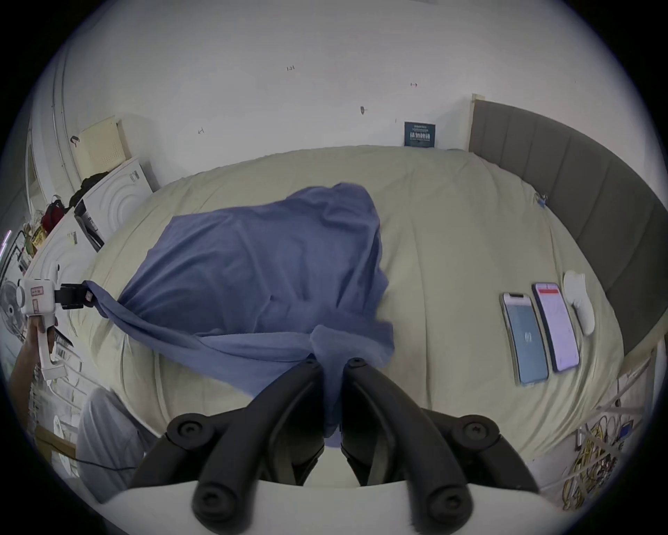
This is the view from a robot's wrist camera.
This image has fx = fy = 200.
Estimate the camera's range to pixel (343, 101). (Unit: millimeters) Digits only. 773
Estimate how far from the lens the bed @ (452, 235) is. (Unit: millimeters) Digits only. 329
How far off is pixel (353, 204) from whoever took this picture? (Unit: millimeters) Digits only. 344
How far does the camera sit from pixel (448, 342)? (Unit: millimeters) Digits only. 209
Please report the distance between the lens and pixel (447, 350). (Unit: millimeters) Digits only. 201
